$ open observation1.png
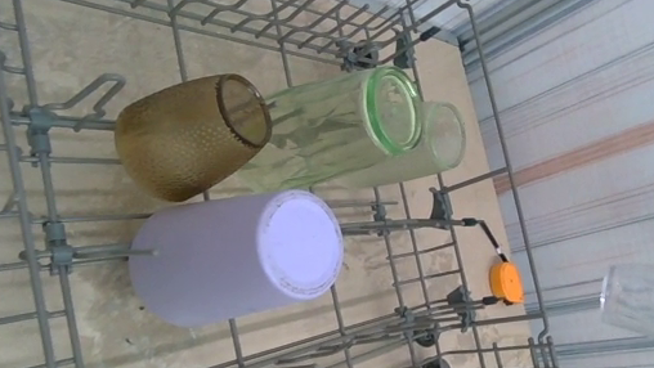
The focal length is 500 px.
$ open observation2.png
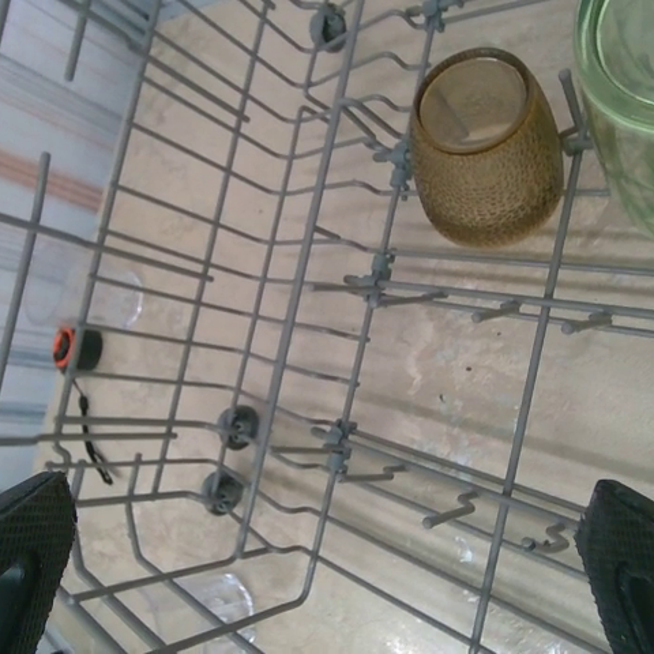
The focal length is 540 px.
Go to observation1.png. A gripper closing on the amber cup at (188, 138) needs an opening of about 6.6 centimeters.
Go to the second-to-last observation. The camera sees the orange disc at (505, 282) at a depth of 71.8 centimeters.
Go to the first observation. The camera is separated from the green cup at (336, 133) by 33.9 centimeters.
